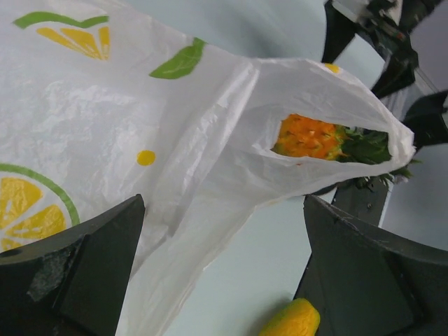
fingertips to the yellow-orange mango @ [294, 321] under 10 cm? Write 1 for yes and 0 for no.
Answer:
0
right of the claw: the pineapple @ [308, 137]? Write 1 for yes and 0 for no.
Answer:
1
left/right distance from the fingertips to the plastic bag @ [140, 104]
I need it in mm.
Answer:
95 mm left
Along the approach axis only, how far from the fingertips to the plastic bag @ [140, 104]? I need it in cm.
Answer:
roughly 17.0 cm
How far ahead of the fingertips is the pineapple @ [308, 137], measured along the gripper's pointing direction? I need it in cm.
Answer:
roughly 18.4 cm
